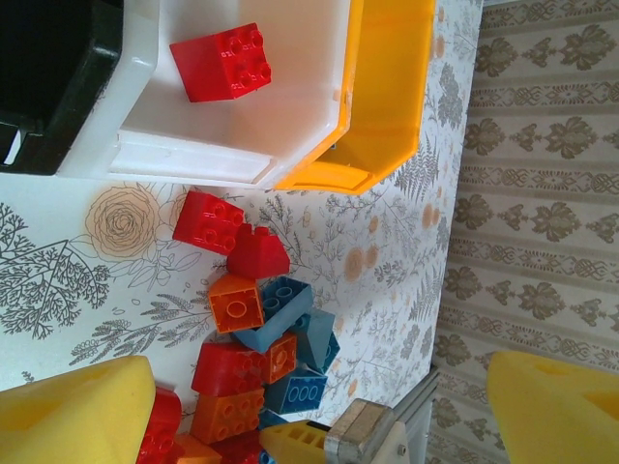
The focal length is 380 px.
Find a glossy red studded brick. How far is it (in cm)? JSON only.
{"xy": [222, 61], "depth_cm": 18.8}
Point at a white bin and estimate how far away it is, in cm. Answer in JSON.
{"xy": [193, 155], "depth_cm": 18.2}
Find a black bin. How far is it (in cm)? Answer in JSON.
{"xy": [48, 87], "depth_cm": 12.1}
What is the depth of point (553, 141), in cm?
63.2
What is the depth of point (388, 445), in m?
0.193
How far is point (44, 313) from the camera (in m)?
0.177
